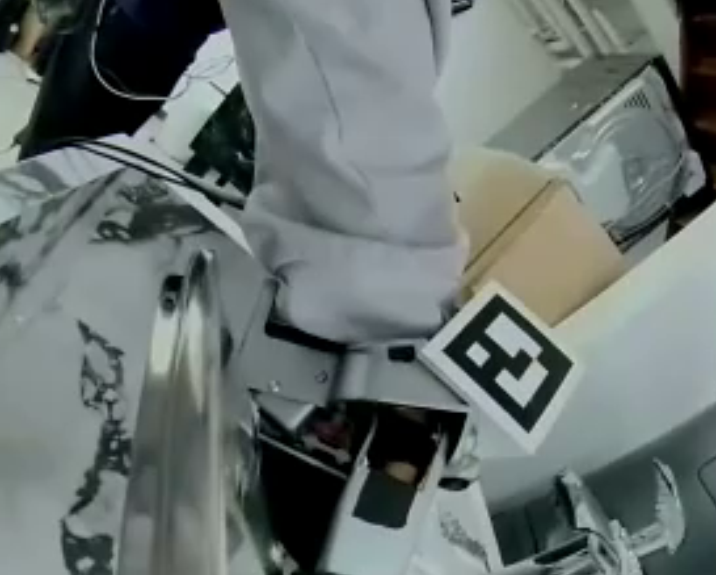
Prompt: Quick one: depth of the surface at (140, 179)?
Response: 10.9 inches

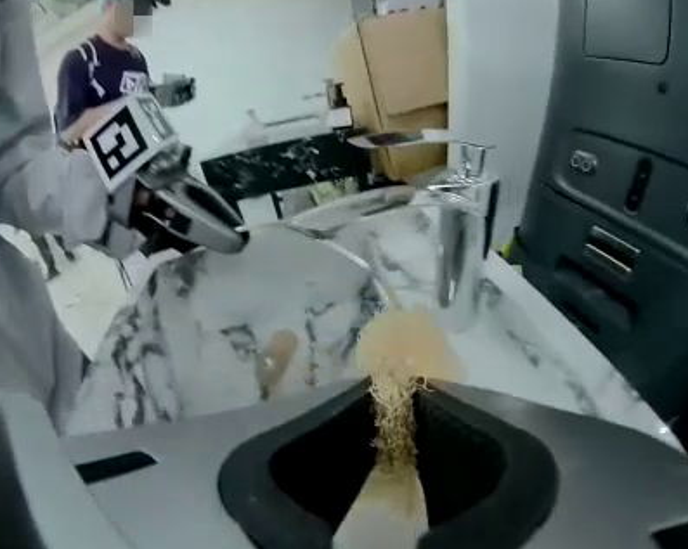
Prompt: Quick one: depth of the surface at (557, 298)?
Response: 18.9 inches

